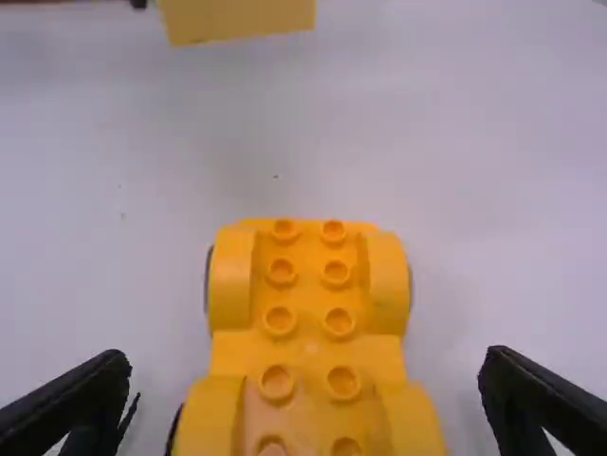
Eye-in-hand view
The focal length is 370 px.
How far off are the gripper fingertips from the yellow build located at 306,380, in cm?
=> 0.5 cm
